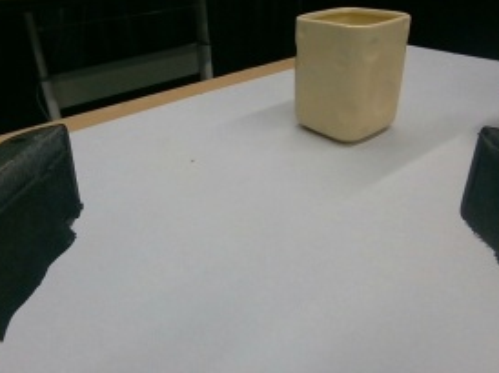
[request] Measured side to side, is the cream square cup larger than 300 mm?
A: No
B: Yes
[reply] A: No
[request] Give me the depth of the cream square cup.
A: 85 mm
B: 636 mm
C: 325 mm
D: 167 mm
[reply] C: 325 mm
